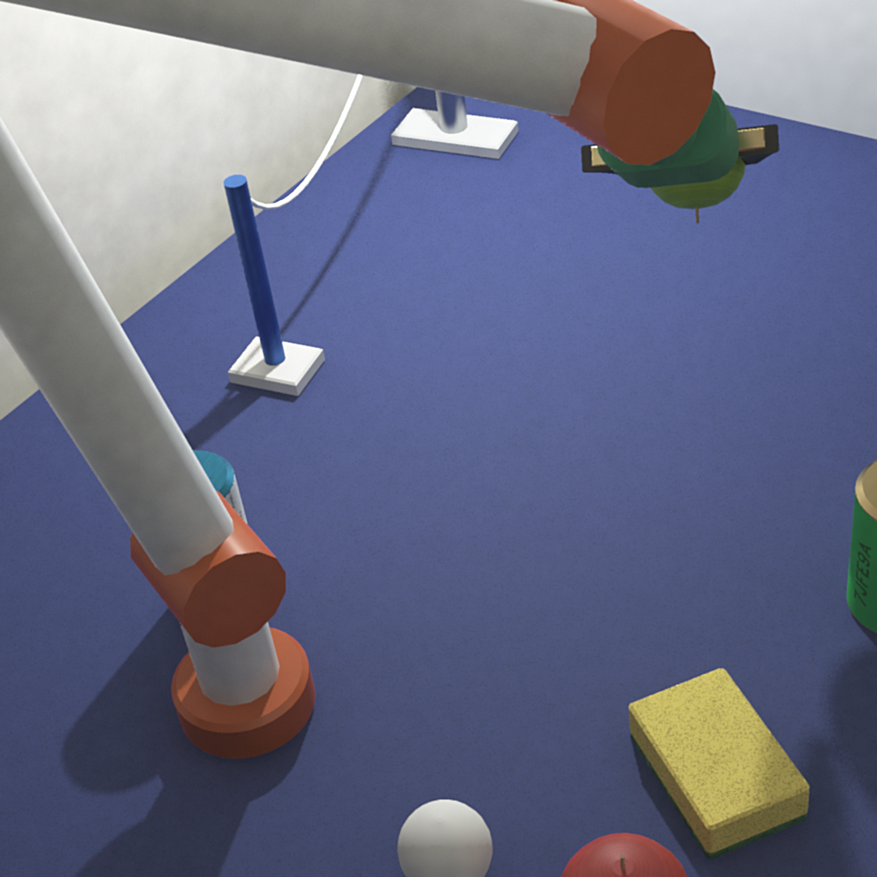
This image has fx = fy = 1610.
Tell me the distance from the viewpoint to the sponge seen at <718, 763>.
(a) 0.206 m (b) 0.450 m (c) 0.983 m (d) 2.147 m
(c)
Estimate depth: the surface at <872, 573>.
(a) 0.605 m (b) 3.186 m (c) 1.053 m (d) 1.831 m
(c)
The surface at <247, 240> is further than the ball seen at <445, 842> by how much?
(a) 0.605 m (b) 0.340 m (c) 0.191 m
(b)
